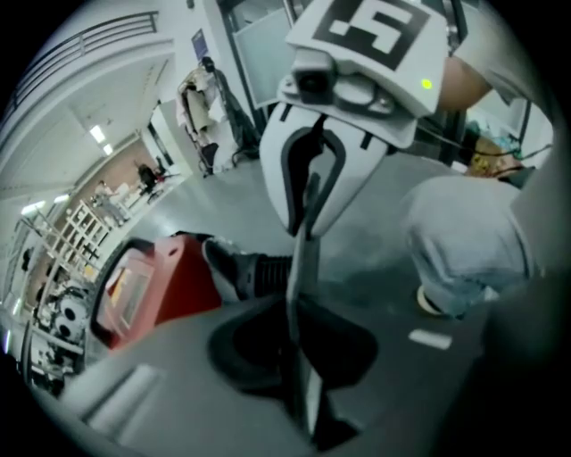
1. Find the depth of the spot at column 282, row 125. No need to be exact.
Around 9 cm.
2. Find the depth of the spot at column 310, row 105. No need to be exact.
Around 8 cm.
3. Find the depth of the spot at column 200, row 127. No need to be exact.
Around 137 cm.
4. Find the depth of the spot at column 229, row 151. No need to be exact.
Around 152 cm.
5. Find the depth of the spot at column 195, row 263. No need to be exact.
Around 12 cm.
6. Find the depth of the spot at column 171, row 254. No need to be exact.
Around 11 cm.
